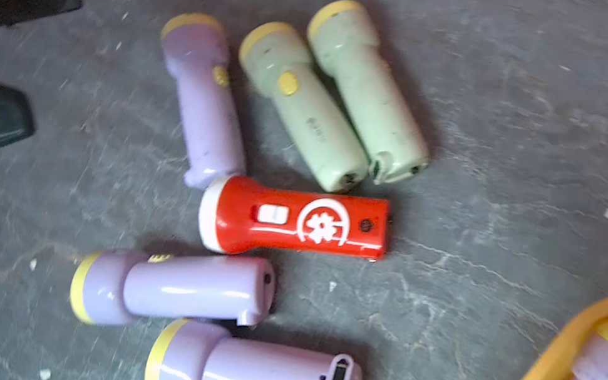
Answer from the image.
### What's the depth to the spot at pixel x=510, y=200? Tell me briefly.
Along the camera's viewing axis, the spot at pixel x=510, y=200 is 25.3 centimetres out.

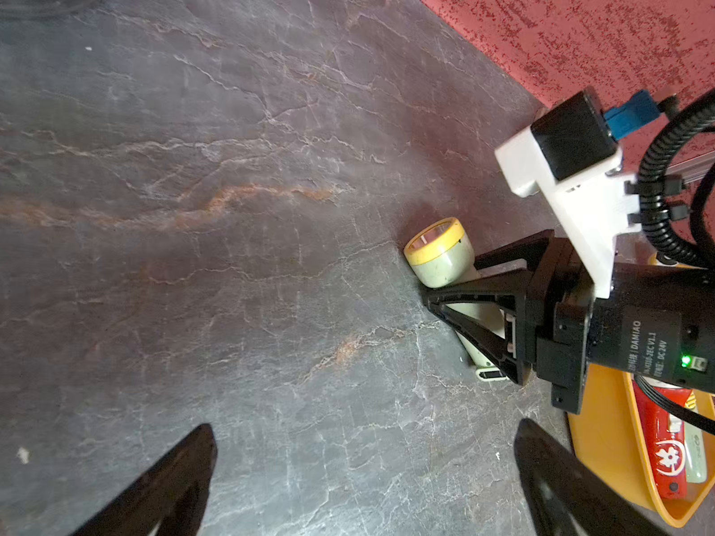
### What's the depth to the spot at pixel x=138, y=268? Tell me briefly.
Along the camera's viewing axis, the spot at pixel x=138, y=268 is 14.7 centimetres out.

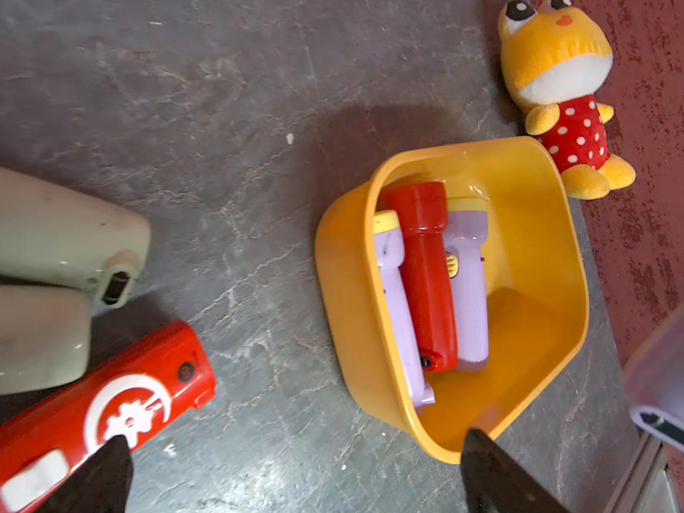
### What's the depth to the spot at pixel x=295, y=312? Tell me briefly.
Along the camera's viewing axis, the spot at pixel x=295, y=312 is 23.0 centimetres out.

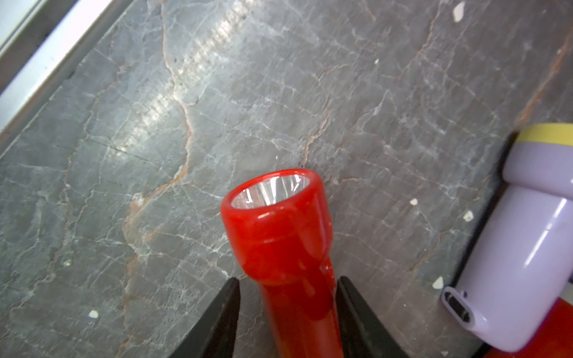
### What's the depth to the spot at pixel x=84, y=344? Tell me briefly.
Along the camera's viewing axis, the spot at pixel x=84, y=344 is 11.5 centimetres out.

